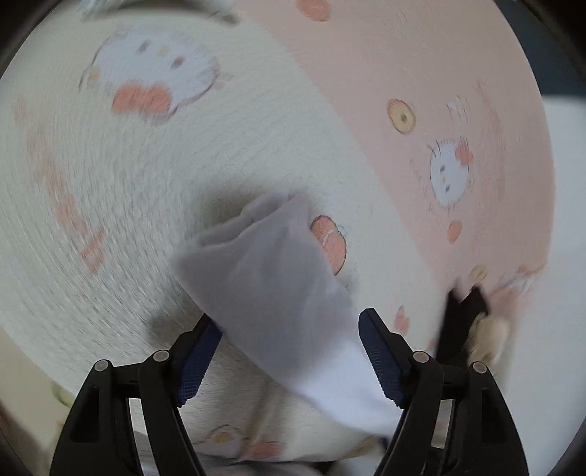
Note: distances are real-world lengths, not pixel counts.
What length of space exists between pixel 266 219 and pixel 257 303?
5.4cm

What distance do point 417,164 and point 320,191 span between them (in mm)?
297

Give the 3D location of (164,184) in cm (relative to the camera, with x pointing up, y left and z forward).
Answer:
(3.8, 7.6, 11.6)

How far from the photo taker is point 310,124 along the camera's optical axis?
199 millimetres

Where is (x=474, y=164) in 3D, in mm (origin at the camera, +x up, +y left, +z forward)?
(194, -424, 364)

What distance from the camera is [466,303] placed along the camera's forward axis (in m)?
0.396

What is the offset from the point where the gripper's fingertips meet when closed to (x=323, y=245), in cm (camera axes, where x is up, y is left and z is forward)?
(3.7, -2.8, 6.0)

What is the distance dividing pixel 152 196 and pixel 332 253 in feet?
0.489

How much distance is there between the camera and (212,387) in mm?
120

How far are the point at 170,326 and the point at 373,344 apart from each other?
0.110 meters

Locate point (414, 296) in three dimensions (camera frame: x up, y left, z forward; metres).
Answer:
(-0.074, -0.194, 0.308)

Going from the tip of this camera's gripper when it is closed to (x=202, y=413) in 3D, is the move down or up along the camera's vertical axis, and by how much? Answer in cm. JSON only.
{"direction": "down", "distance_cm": 7.6}

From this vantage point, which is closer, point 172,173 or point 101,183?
point 101,183

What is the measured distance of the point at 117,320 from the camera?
3.64 inches

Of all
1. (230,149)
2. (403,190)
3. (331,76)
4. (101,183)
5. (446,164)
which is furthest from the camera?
(446,164)

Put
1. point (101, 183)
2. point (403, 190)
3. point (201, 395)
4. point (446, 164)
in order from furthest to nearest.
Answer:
1. point (446, 164)
2. point (403, 190)
3. point (201, 395)
4. point (101, 183)

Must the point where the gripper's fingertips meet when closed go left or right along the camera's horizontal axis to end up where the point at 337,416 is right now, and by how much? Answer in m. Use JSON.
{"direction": "right", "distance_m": 0.048}

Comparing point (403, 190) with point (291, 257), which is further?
point (403, 190)

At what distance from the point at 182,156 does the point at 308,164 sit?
0.109m

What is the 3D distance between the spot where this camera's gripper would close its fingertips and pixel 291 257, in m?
0.036

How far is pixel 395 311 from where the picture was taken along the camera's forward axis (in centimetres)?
26.4

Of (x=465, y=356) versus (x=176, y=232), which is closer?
(x=176, y=232)

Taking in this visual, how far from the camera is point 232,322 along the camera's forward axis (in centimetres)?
12.7

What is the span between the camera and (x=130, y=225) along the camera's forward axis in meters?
0.103

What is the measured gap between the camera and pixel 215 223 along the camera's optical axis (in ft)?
0.444

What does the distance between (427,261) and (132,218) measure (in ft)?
1.399

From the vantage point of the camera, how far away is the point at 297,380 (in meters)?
0.149
